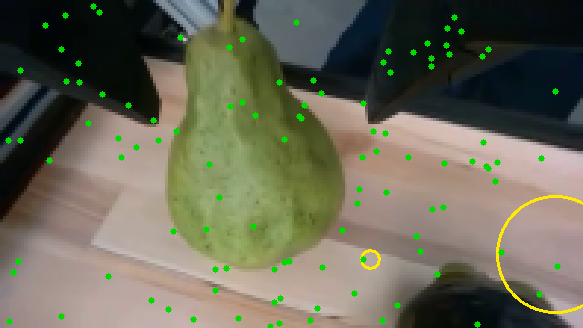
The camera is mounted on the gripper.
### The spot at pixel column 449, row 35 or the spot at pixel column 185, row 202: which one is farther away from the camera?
The spot at pixel column 185, row 202

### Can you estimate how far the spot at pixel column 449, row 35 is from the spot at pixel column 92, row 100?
Approx. 91 mm

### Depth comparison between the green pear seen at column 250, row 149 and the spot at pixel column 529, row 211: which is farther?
The spot at pixel column 529, row 211

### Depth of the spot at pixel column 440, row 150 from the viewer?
Approx. 188 mm

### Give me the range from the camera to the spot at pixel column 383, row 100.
Approx. 89 mm

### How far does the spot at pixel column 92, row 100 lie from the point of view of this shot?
Approx. 82 mm

